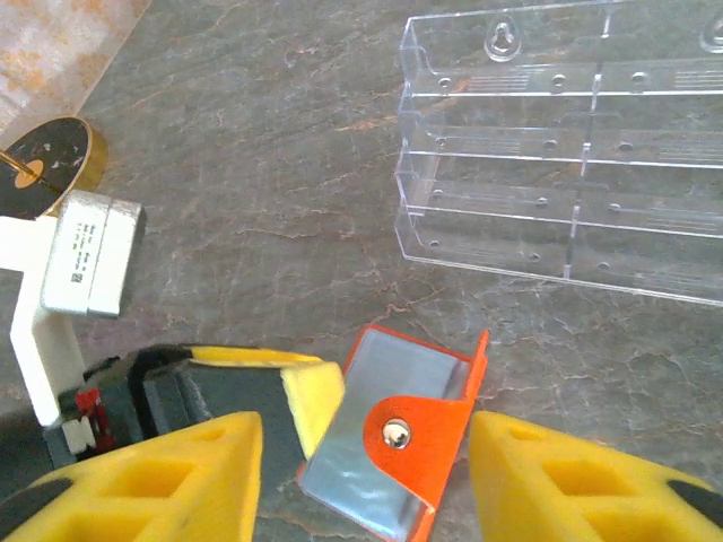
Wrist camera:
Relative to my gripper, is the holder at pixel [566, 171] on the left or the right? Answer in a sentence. Pretty sure it's right.
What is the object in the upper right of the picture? A clear plastic tiered rack
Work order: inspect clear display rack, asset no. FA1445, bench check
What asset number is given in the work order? FA1445
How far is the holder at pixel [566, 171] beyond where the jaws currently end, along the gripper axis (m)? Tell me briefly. Around 0.177 m to go.
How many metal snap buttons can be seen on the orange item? One
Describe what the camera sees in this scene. Yellow gripper fingers reach in from the bottom of the view over a dark grey, stone-patterned surface. Between them is an orange pouch or holder with a clear window and a metal snap, next to a black and yellow device with a white and silver part. A clear plastic rack with several tiers lies at the upper right, and a round object with a gold rim is at the left edge.
